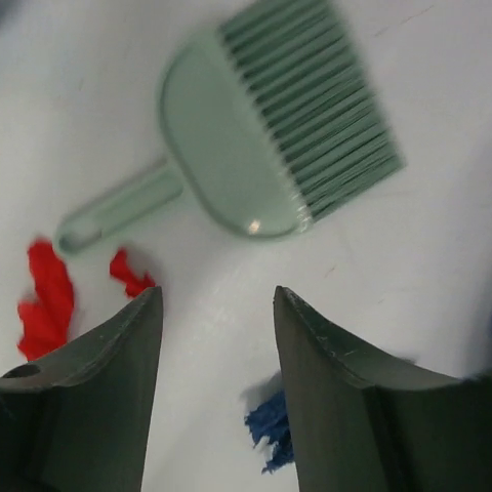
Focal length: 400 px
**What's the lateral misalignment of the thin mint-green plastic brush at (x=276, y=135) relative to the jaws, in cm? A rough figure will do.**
3 cm to the right.

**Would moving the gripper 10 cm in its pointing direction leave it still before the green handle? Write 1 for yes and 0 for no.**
0

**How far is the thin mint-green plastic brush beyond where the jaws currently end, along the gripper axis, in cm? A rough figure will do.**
11 cm.

